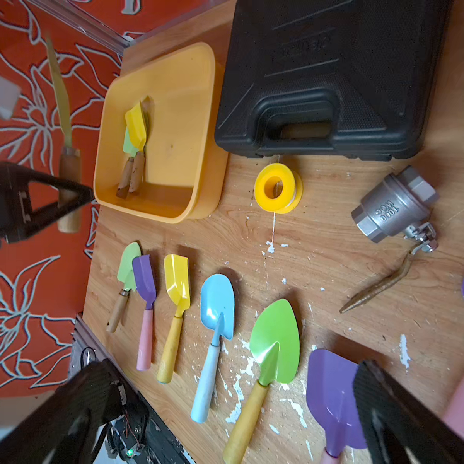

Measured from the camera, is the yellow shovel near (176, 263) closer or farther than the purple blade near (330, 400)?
farther
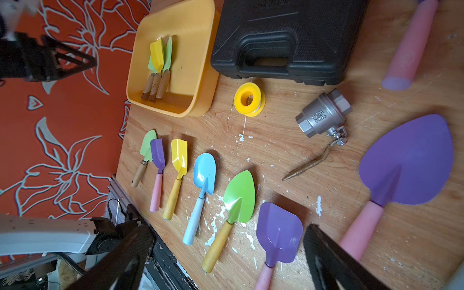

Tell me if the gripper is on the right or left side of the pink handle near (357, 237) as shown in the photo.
left
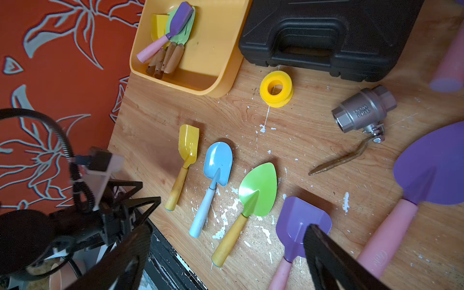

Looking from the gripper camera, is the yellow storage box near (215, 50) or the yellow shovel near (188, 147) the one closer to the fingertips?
the yellow shovel
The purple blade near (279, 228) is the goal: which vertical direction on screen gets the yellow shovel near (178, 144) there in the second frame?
down
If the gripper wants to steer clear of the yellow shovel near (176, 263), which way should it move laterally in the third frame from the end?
right
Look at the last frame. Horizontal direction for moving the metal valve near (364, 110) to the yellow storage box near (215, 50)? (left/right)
left
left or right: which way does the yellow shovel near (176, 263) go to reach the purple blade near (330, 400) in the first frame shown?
right
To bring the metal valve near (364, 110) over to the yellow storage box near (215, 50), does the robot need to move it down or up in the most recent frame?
up
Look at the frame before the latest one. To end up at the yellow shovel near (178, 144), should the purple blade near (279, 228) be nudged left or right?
left
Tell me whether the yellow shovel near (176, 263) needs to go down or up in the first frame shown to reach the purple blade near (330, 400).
down
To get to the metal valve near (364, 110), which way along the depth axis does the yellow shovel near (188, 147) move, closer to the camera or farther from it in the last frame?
closer
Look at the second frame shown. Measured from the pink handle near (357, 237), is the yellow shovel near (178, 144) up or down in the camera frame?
up
